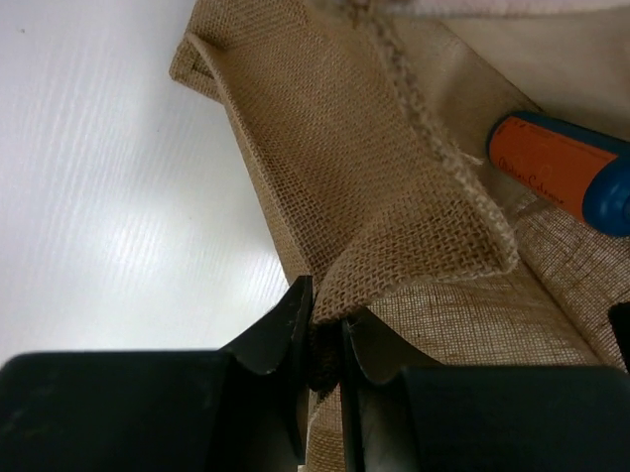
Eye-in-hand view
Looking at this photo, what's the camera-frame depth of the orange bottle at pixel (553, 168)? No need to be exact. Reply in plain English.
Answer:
Relative to the camera, the orange bottle at pixel (553, 168) sits at a depth of 11 inches.
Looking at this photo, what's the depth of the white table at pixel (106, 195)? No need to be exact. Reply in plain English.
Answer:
Relative to the camera, the white table at pixel (106, 195) sits at a depth of 10 inches.
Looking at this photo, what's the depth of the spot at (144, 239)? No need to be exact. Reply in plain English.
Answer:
Relative to the camera, the spot at (144, 239) sits at a depth of 11 inches.
